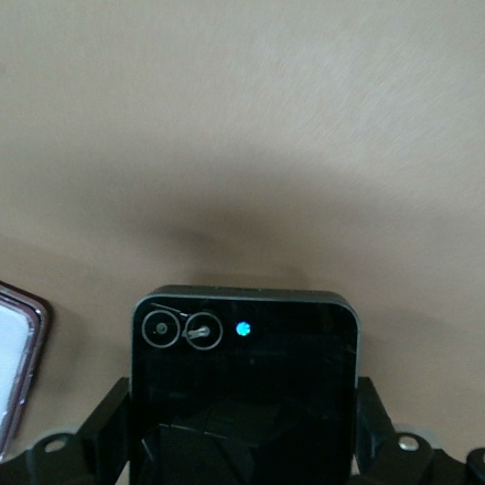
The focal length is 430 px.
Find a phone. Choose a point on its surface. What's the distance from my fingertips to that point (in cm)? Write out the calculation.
Where the fingertips would meet: at (244, 393), depth ~ 16.4 cm
Phone: at (244, 375), depth ~ 13.4 cm
Forward = object depth - fingertip depth = 13.4 - 16.4 = -3.0 cm
Right of the fingertips ~ 0.2 cm
Down from the fingertips ~ -1.7 cm
Straight-line distance = sqrt(forward**2 + right**2 + down**2) = sqrt((-3.0)**2 + 0.2**2 + (-1.7)**2) = 3.5 cm
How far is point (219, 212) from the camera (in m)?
0.184
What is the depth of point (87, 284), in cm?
19.4
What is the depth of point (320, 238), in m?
0.183
